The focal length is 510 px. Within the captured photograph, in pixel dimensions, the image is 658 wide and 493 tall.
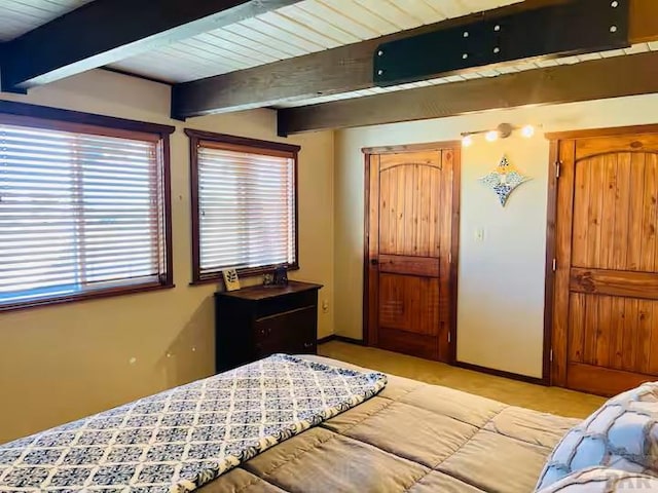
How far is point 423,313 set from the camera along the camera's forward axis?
4828mm

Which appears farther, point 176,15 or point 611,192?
point 611,192

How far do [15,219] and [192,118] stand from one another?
1442 mm

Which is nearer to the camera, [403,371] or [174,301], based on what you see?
[174,301]

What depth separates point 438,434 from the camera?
1.80 m

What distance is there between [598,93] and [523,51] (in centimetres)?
112

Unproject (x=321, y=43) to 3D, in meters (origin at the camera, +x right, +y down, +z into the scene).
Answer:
(-0.04, -1.10, 2.73)

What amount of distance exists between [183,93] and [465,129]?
2.37 meters

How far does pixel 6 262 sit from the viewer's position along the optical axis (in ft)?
9.41

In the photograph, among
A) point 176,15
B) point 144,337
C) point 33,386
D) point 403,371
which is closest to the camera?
point 176,15

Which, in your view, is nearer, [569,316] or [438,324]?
[569,316]

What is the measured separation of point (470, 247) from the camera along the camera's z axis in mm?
4465

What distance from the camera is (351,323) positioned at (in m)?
5.38

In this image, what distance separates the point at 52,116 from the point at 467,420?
2821 mm

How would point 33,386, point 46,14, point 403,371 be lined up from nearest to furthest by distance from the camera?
point 46,14
point 33,386
point 403,371

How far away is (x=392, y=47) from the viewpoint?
8.34 feet

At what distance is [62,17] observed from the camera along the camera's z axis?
2.34m

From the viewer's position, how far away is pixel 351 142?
17.0 feet

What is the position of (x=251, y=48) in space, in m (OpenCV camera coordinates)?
(-0.44, -1.12, 2.86)

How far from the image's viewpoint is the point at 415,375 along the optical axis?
4371 mm

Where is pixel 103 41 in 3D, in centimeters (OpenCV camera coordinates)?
(-96, -88, 216)

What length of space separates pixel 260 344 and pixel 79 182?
1730 millimetres

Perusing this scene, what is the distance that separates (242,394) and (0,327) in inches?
65.9
